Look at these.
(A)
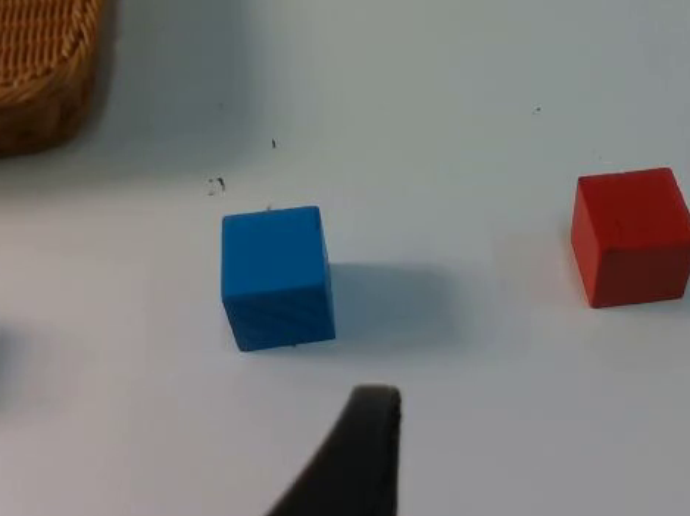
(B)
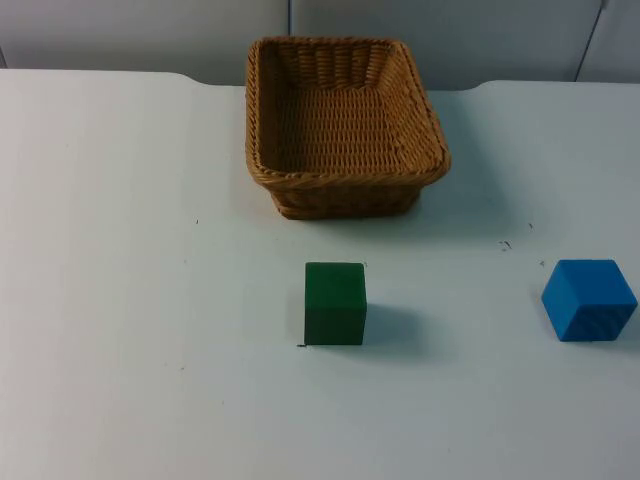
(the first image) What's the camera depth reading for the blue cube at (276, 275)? That's 42.3 centimeters.
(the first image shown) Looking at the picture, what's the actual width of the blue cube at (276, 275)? Close to 5.0 centimeters.
